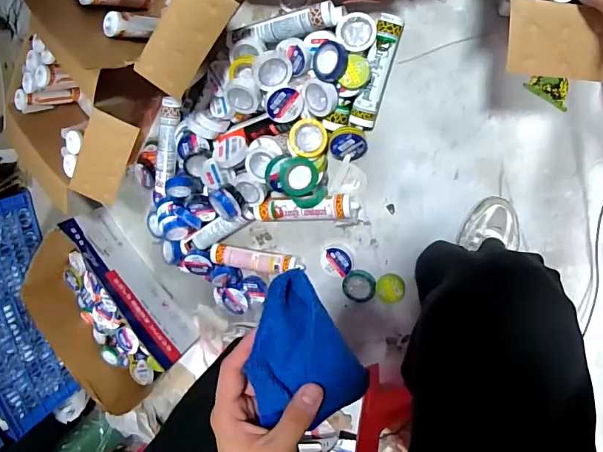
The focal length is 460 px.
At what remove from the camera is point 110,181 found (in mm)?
846

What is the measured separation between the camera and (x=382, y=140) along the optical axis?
32.47 inches

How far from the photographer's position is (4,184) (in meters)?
1.172

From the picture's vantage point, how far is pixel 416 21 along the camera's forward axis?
2.412ft

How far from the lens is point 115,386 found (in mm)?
1173

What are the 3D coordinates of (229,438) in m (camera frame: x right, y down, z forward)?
(-0.062, 0.159, 0.317)

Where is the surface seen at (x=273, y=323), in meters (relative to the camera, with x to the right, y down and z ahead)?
(-0.022, 0.070, 0.325)

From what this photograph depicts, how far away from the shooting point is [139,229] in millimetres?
1122

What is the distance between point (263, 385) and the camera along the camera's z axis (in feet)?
1.059

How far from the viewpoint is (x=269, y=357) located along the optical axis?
323mm

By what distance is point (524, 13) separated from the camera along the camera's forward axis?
1.564 feet
